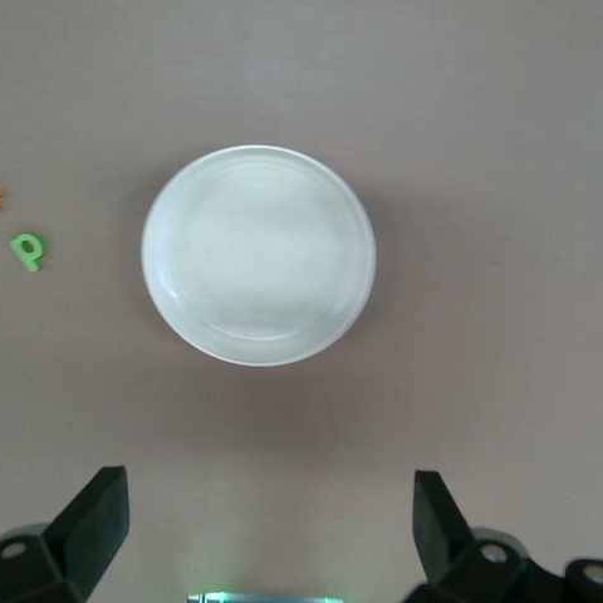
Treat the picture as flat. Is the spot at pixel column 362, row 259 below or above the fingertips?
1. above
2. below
1
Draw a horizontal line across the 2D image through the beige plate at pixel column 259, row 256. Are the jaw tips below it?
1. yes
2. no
1
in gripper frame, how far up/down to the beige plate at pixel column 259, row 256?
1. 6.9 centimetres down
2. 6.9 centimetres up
2
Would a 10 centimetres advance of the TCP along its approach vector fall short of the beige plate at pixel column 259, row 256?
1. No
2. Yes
2
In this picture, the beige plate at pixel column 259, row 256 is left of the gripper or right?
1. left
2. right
1
